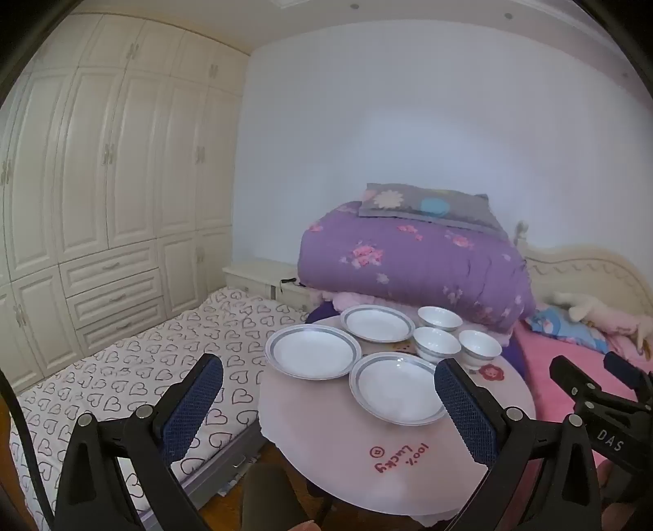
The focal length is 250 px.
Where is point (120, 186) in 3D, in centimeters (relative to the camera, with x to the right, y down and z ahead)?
(-115.6, -53.6, 102.2)

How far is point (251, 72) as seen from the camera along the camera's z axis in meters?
1.39

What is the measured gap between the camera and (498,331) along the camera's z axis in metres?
0.82

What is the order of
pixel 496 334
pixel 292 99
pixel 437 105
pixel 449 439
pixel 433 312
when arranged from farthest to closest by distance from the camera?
pixel 292 99 > pixel 437 105 > pixel 496 334 > pixel 433 312 > pixel 449 439

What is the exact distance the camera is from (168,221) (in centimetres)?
141.8

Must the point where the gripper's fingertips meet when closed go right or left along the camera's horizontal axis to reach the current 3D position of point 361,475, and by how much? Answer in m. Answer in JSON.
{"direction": "right", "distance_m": 0.044}

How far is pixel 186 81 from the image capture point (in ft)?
3.54

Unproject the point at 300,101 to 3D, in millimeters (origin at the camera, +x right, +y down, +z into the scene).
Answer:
(-178, -1158, 1360)

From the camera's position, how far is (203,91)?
48.17 inches

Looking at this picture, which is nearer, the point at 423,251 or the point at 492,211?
the point at 423,251

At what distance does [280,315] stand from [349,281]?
0.65 m

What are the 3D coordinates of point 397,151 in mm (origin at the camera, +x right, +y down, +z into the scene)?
(385, -724, 1270)

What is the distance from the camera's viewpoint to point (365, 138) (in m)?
1.31

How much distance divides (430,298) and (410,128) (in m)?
0.97

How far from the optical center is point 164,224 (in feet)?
4.57

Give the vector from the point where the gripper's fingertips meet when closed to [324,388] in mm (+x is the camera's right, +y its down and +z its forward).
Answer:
(-6, 151, 304)

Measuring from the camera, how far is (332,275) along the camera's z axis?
958 millimetres

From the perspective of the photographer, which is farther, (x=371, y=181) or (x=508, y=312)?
(x=371, y=181)

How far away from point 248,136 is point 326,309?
138.6 cm

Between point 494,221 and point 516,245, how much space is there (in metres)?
0.30

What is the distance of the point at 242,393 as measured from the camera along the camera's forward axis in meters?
0.90

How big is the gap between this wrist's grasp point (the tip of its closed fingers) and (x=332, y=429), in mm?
287

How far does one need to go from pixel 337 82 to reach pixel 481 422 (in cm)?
172.8

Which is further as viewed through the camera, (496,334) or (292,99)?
(292,99)

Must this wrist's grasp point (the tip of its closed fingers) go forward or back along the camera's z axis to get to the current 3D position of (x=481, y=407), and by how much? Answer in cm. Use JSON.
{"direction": "back", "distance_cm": 6.0}

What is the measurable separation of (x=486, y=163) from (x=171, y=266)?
2.03m

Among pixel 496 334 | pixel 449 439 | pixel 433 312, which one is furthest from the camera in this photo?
pixel 496 334
